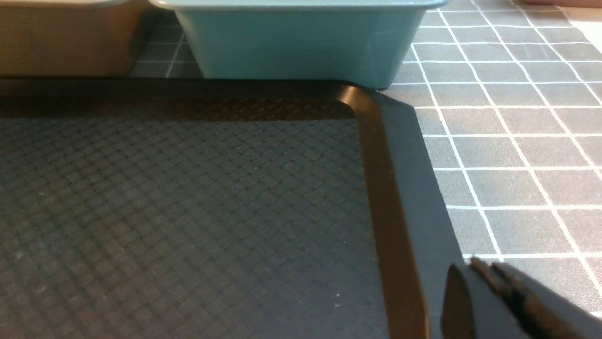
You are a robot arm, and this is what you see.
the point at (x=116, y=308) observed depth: 244 mm
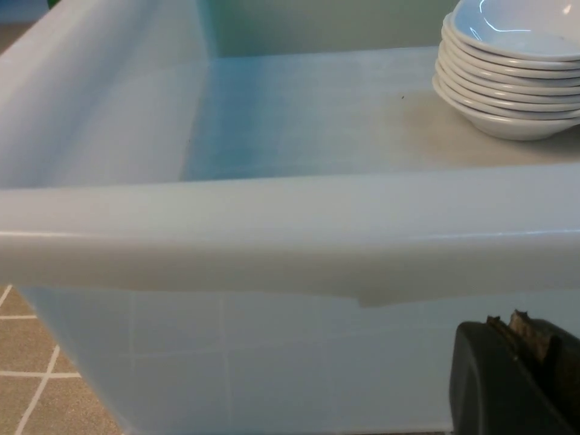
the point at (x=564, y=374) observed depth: 94 mm
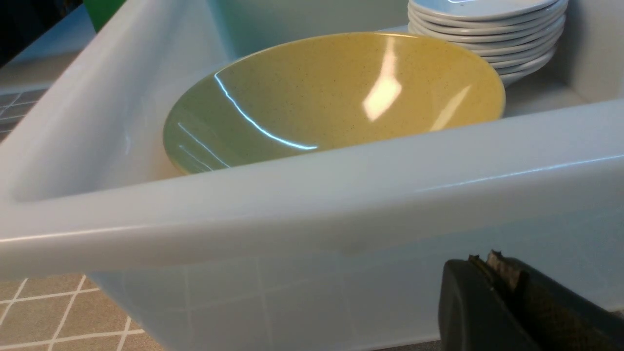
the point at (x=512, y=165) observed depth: 126 mm
